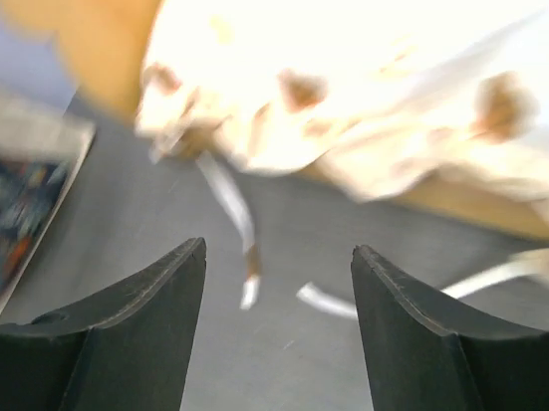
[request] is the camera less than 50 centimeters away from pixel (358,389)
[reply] yes
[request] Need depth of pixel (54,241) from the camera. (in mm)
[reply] 542 millimeters
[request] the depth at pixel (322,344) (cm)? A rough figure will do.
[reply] 34 centimeters
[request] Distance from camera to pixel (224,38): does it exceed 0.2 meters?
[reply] yes
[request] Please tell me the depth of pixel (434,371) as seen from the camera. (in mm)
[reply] 69 millimeters
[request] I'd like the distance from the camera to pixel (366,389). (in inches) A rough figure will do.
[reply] 12 inches
